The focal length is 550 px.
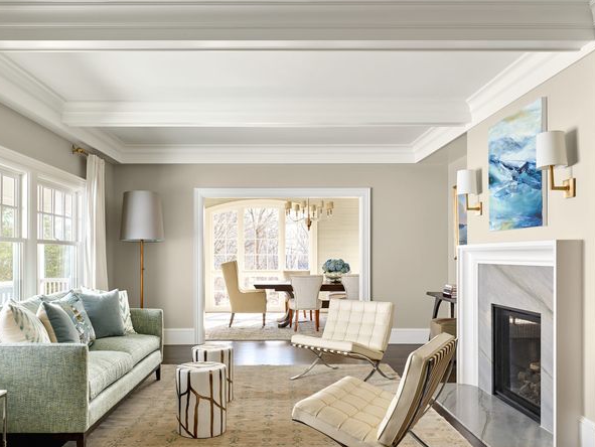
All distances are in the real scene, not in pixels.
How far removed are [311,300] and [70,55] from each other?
195 inches

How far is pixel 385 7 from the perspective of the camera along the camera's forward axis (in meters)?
2.99

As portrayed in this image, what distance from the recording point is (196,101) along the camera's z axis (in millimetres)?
4773

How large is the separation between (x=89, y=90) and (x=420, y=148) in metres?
3.84

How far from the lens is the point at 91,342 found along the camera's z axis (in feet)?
13.7

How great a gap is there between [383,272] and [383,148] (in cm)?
156

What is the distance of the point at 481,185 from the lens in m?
4.64

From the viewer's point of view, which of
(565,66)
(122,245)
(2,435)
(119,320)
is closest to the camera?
(2,435)

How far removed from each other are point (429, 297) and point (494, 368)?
2636 mm

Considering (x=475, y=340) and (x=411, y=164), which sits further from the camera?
(x=411, y=164)

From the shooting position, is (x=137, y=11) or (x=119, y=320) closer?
(x=137, y=11)

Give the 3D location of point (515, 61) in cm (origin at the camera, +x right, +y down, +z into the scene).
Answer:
(150, -111, 388)

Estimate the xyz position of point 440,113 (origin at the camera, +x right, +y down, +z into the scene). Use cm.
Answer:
(124, -96, 486)

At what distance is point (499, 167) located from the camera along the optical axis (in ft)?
13.9

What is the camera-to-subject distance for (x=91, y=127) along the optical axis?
17.1ft

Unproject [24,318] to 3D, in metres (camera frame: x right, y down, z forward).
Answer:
(-1.63, 0.57, 3.21)

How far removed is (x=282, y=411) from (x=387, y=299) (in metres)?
3.32

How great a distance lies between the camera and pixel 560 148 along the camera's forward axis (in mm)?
3300

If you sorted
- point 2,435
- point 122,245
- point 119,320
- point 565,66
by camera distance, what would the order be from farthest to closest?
1. point 122,245
2. point 119,320
3. point 565,66
4. point 2,435

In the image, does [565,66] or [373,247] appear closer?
[565,66]

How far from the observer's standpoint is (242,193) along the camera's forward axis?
272 inches

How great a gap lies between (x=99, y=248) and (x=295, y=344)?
2519mm

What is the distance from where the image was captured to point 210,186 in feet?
22.8
